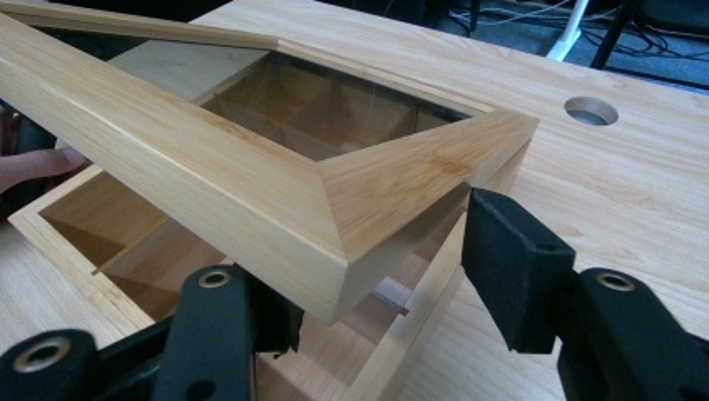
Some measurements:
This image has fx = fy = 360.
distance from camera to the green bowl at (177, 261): Not in frame
lid position in the image: (208, 167)
